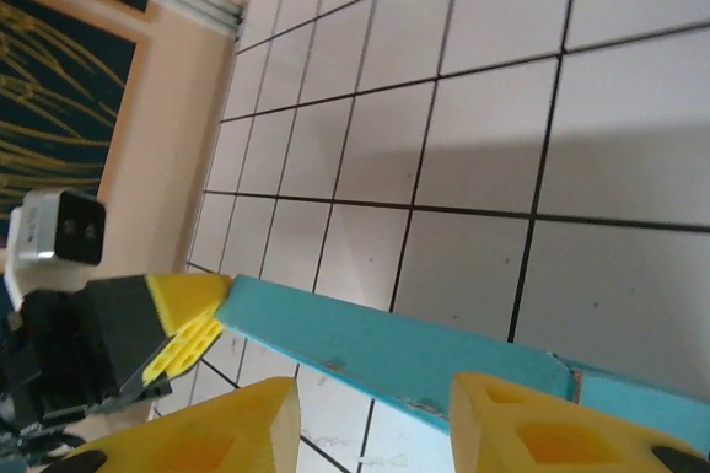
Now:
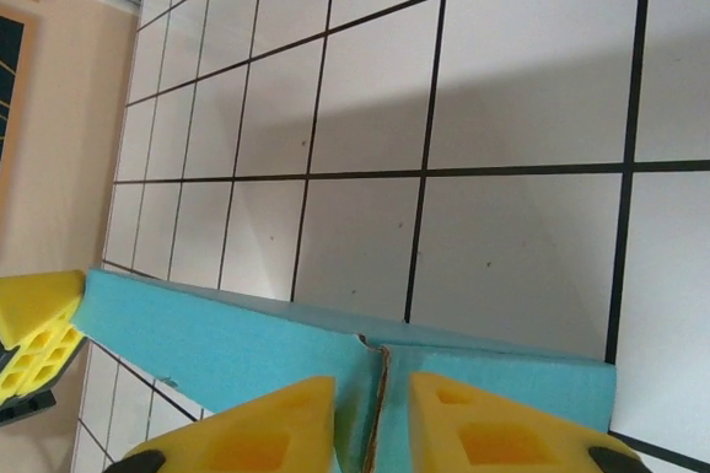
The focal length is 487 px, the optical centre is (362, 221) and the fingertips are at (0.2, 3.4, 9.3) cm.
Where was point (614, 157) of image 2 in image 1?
out of view
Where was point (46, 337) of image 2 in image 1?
[191, 329]
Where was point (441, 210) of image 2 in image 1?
[549, 252]
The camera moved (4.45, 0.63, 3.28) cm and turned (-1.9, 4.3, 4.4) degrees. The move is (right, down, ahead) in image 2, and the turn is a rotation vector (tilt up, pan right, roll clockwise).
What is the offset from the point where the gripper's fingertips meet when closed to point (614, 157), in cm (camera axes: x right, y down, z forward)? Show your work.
Match in image 1: out of view, so can't triangulate
Depth: about 18.8 cm
Right of the camera: about 9.9 cm
Down from the camera: about -2.5 cm
Offset = (right, down, depth) - fingertips = (9.9, -2.5, 18.8) - (0.2, 3.4, 9.3) = (9.7, -5.9, 9.5) cm
Between the fingers? no
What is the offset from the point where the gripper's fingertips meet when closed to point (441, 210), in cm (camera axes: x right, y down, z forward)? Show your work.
Match in image 1: (549, 252)
Lens distortion: small
With the camera's turn undone = (549, 252) rotated by (1.9, -4.3, -4.4) degrees = (509, 223)
Shift in x = 509 - 441 = 68 px
Pixels from centre = 509 - 362 = 147 px
Depth = (focal length * move right - pixels from centre * move ahead) / shift = (487 * 4.45 - 147 * 3.28) / 68 = (2167.15 - 482.16) / 68 = 1684.99 / 68 = 24.8 cm
Right of the camera = (x - centre x) * depth / focal length = (441 - 362) * 24.8 / 487 = 4.0 cm
Down from the camera = (y - centre y) * depth / focal length = (210 - 221) * 24.8 / 487 = -0.6 cm
Offset = (right, down, depth) - fingertips = (4.0, -0.6, 24.8) - (0.2, 3.4, 9.3) = (3.8, -4.0, 15.5) cm
Between the fingers? no
